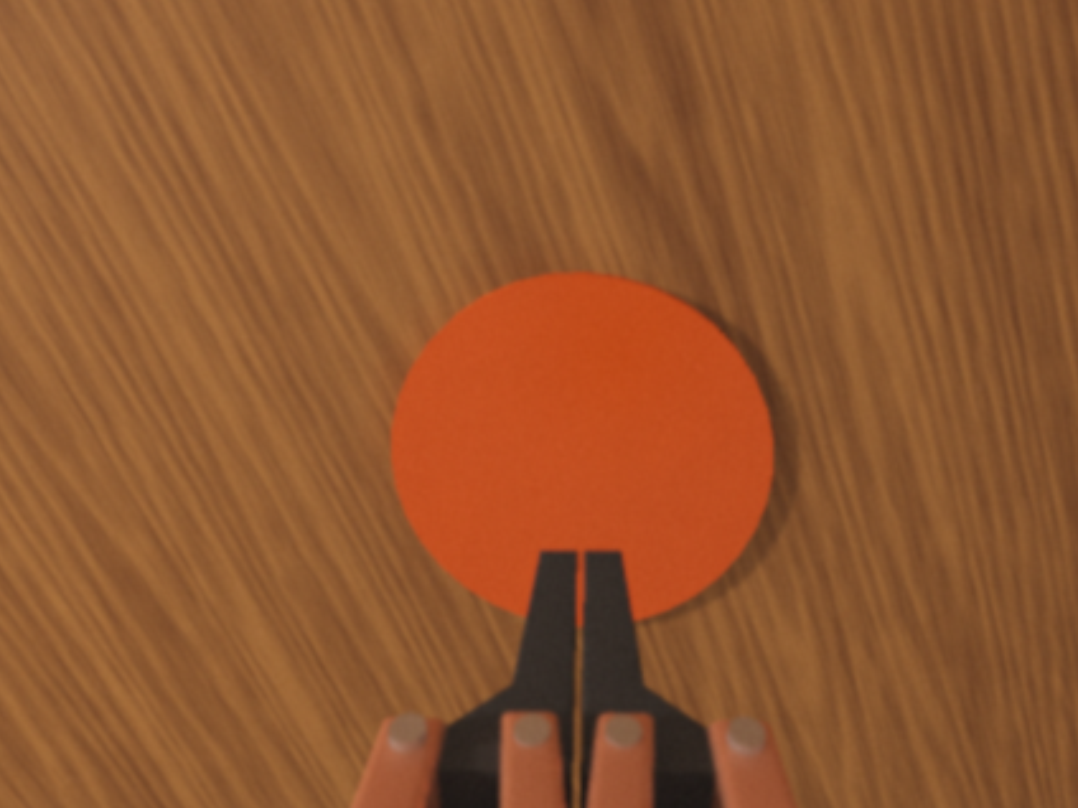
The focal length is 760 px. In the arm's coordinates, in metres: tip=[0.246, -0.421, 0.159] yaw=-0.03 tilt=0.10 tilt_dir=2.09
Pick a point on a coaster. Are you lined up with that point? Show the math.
Coaster: pixel (583, 440)
Going straight down, the gripper lands at: (595, 459)
Offset right in the image ≈ -0.003 m
Offset up in the image ≈ 0.005 m
Image right, in the arm's axes = (cos(yaw), sin(yaw)) = (cos(-0.03), sin(-0.03)) = (1.000, -0.030)
Image up, in the arm's axes = (-sin(yaw), cos(yaw)) = (0.030, 1.000)
Move = offset right × image right + offset up × image up = -0.003 × (1.000, -0.030) + 0.005 × (0.030, 1.000) = (-0.003, 0.005) m
Target = tip + move = (0.246, -0.421) + (-0.003, 0.005) = (0.243, -0.416) m
Distance to move = √((-0.003)² + 0.005²) = 0.006 m
Lined up (within 0.02 m)? 0.006 < 0.02, so yes
